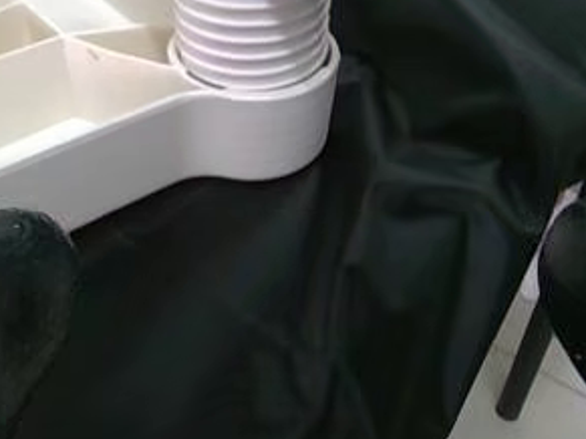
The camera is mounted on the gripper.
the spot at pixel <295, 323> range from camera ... 20.1 centimetres
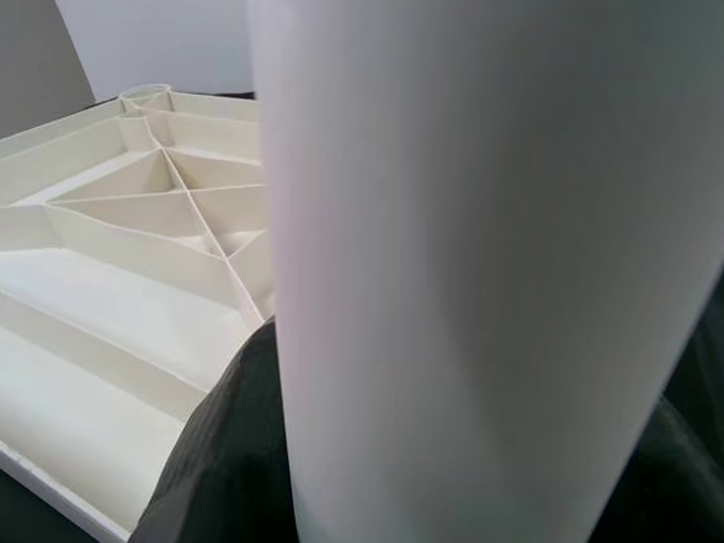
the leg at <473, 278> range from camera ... 4.5 centimetres
